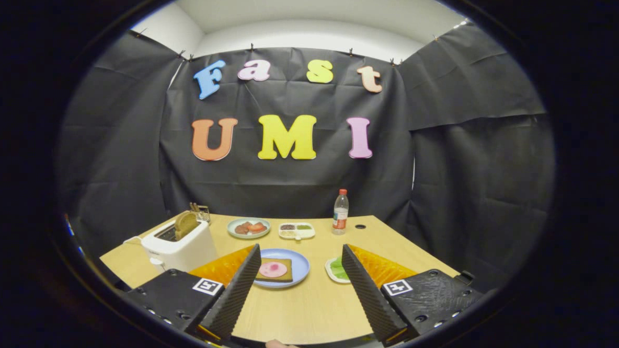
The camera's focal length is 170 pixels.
i need the depth for the brown bread slice at (184, 224)
In m, please. No need to be exact.
Roughly 0.31 m from the viewpoint.

i need the depth for the pink round slice at (272, 269)
In m, please. No need to be exact.
Roughly 0.40 m from the viewpoint.

i need the depth for the surface at (391, 271)
In m, please. No need to be exact.
Roughly 0.09 m from the viewpoint.

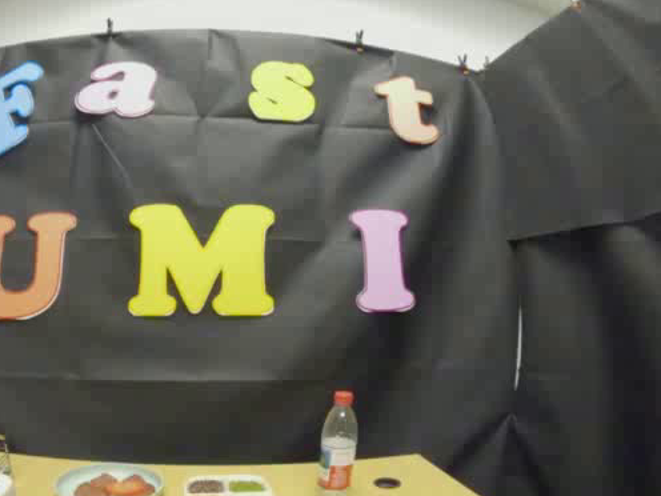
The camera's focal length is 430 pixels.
i need the depth for the red cap at (344, 399)
In m, please. No need to be exact.
Roughly 0.69 m from the viewpoint.

i need the depth for the surface at (616, 275)
In m, please. No need to be exact.
Roughly 0.86 m from the viewpoint.

i need the depth for the surface at (284, 395)
In m, please. No need to be exact.
Roughly 1.00 m from the viewpoint.

